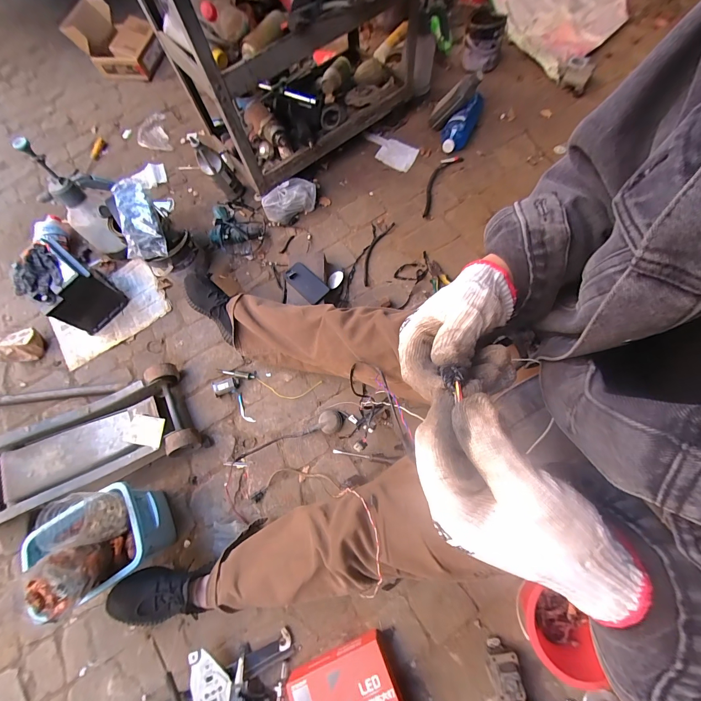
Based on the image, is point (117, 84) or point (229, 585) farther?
point (117, 84)

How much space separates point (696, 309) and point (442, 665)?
0.879m

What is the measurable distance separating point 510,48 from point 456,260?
117.7 cm

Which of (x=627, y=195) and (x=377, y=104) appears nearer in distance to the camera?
(x=627, y=195)

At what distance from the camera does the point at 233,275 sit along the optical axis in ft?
3.464

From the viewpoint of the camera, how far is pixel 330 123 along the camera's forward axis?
107.5cm

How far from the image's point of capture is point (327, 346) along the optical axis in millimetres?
697

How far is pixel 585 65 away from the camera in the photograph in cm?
125.6

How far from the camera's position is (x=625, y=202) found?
20.8 cm

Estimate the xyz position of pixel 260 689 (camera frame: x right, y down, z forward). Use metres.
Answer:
(-0.195, 0.739, 0.696)

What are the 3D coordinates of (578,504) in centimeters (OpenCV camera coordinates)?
(11.5, 7.8, 16.1)

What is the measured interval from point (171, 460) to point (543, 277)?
972mm

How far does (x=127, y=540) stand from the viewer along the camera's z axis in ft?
2.336

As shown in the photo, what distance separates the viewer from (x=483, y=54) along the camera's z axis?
4.295 ft

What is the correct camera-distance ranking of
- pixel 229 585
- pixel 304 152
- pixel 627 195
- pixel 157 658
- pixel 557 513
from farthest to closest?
1. pixel 304 152
2. pixel 157 658
3. pixel 229 585
4. pixel 627 195
5. pixel 557 513

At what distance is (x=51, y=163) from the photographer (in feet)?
3.999

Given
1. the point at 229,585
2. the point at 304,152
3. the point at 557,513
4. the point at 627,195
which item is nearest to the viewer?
the point at 557,513

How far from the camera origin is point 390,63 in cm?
124.5

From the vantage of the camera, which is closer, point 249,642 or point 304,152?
point 249,642

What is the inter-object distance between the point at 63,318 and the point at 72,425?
0.315 metres

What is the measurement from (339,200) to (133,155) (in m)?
0.821

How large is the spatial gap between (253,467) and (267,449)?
0.191 ft

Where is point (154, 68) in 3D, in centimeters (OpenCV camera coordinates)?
(-78.7, -113.1, 128.3)
